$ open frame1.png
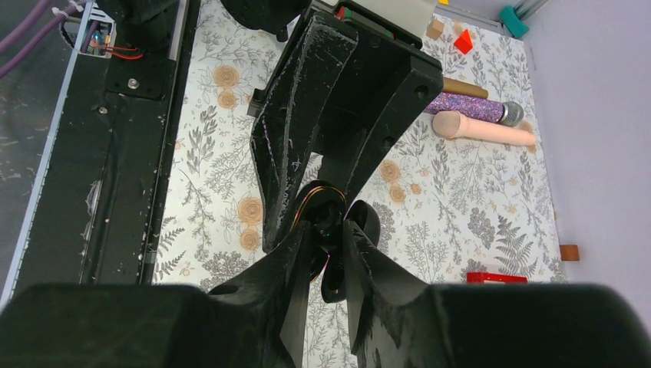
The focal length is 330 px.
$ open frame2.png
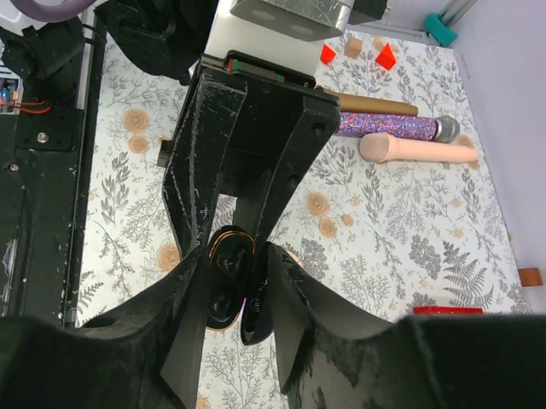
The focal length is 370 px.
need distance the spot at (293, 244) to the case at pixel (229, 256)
Close to 37.5 cm.

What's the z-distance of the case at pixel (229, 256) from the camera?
The depth is 17.9 cm.

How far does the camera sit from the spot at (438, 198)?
Estimated at 67.2 cm.

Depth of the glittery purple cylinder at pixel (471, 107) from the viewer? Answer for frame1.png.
It's 61.7 cm away.

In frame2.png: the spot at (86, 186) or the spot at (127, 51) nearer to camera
The spot at (127, 51) is nearer the lens.

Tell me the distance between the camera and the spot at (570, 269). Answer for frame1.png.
Around 63.3 cm.

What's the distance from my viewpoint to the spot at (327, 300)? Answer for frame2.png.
9.0 cm or so.

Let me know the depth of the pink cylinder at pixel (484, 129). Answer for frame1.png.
It's 61.5 cm away.

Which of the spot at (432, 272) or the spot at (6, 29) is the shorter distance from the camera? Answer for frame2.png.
The spot at (6, 29), it seems.

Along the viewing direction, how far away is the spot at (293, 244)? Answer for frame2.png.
Depth: 54.9 cm.

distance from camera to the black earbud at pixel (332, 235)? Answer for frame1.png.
I'd say 15.6 cm.

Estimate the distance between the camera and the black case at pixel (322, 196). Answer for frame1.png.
Approximately 16.2 cm.

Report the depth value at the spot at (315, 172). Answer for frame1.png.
I'd estimate 51.8 cm.

